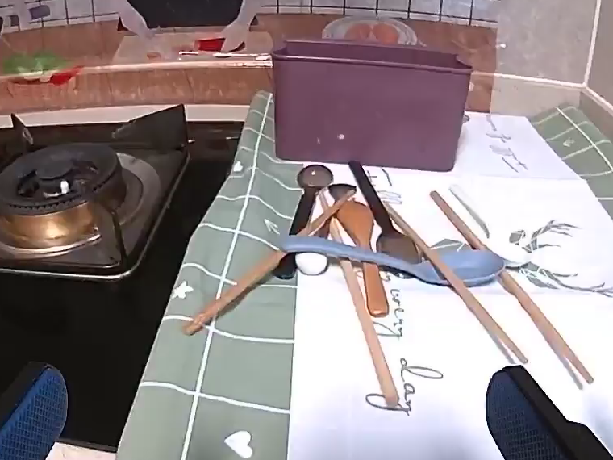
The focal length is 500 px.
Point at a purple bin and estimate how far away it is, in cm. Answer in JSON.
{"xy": [369, 105], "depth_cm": 44.8}
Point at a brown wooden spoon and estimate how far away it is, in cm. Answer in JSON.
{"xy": [361, 234], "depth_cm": 37.6}
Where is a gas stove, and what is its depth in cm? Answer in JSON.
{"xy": [56, 206], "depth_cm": 36.1}
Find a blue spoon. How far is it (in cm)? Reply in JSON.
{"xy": [465, 272], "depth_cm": 32.3}
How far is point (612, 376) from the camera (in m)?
0.24
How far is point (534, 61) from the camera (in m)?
0.57
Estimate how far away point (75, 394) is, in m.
0.25
